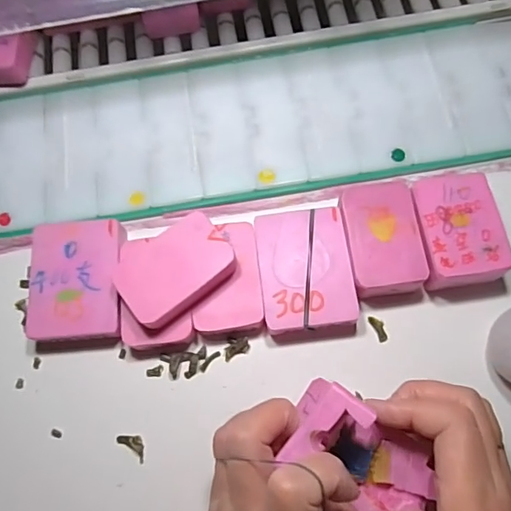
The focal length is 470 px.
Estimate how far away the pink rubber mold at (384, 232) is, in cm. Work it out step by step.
Endpoints: (374, 183), (395, 293)
Real size ~ 7.4 cm
Size in pixels = sqrt((395 - 374)**2 + (293 - 183)**2) = 112 px
Depth = focal length * real size / size in pixels = 470 * 7.4 / 112 = 31.1 cm
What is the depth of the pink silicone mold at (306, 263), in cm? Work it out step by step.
Endpoints: (297, 210), (314, 328)
Real size ~ 7.9 cm
Size in pixels = sqrt((314 - 297)**2 + (328 - 210)**2) = 119 px
Depth = focal length * real size / size in pixels = 470 * 7.9 / 119 = 31.2 cm
